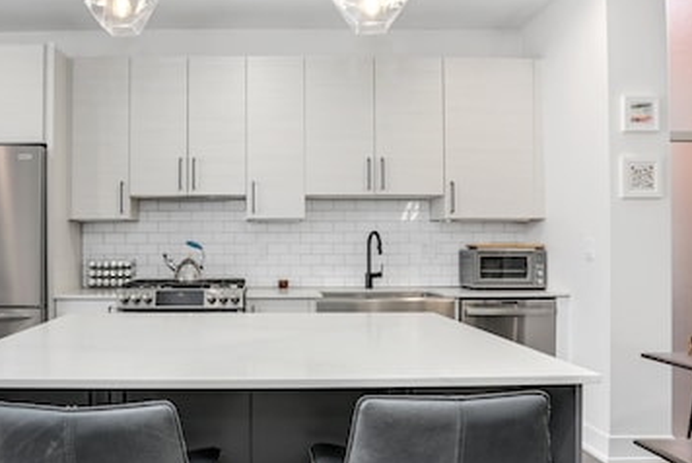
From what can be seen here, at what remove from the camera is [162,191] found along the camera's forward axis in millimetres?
4350

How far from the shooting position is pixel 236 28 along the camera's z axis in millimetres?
4773

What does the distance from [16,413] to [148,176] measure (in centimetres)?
316

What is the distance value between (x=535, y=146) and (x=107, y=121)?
9.62 ft

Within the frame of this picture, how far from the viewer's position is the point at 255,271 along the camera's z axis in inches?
188

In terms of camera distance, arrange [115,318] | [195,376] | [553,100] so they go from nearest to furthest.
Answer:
[195,376] < [115,318] < [553,100]

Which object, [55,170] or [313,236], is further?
[313,236]

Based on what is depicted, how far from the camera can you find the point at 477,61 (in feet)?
15.2

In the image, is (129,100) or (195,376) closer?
(195,376)

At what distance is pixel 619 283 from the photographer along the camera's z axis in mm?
3879

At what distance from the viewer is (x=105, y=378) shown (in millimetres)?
1507

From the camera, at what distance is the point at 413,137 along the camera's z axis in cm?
458

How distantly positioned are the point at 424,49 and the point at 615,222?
1.92 m

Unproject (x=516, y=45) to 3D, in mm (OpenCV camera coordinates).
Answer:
(1229, -1366, 5048)

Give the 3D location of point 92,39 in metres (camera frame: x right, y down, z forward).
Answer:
(-1.88, -1.41, 4.67)

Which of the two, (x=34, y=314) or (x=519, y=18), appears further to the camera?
(x=519, y=18)

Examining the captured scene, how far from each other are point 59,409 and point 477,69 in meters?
3.91

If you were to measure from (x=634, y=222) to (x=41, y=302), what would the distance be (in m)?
3.55

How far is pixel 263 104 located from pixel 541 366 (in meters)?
3.14

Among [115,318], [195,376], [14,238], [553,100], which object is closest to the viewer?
[195,376]

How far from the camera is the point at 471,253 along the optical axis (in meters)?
4.54

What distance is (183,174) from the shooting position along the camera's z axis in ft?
14.3

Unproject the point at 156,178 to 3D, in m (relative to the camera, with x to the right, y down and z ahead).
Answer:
(-1.30, -0.37, 4.34)
